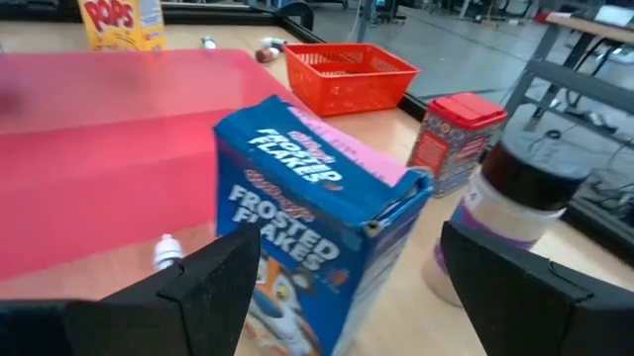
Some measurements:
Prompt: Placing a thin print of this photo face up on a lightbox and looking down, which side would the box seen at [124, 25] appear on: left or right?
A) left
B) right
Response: A

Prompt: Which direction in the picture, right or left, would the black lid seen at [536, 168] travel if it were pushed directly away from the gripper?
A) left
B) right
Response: B

